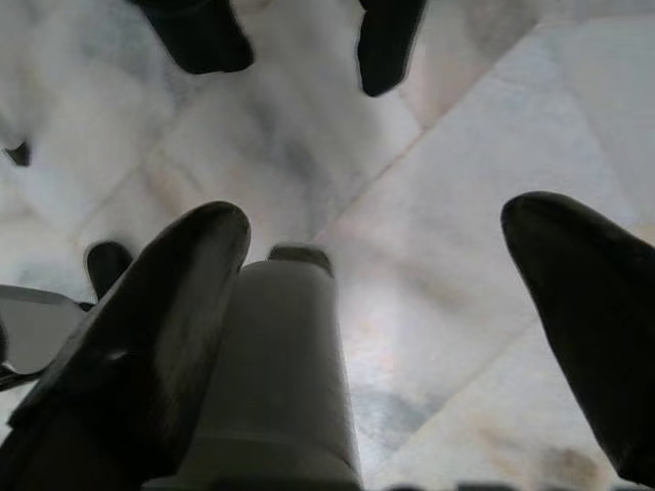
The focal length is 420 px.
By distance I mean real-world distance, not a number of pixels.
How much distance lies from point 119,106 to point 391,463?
0.679 meters

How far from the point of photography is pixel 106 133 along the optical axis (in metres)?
0.622

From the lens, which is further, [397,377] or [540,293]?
[397,377]

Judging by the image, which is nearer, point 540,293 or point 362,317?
point 540,293

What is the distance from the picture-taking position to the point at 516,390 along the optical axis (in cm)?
62.6

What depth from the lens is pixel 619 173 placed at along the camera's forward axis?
2.049 ft

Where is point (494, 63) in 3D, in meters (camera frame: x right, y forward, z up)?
(0.250, 0.619, 0.265)

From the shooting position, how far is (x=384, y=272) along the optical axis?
62.3 centimetres

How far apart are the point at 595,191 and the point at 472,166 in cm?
19.2

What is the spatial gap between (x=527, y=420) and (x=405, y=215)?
1.192ft

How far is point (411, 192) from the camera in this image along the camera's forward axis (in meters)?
0.620

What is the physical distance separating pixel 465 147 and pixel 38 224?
0.652 metres

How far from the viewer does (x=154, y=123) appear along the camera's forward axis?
2.040 feet

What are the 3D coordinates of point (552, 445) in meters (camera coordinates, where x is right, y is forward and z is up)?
(0.341, 0.628, -0.312)

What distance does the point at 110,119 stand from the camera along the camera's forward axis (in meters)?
0.622

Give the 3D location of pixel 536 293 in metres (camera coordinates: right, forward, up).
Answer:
(0.046, 0.091, -0.012)

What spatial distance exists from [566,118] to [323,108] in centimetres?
36.5

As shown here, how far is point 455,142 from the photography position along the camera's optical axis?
2.031ft

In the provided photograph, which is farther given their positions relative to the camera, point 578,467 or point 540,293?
point 578,467

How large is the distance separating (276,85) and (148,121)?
200 millimetres

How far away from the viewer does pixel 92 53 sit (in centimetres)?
62.0
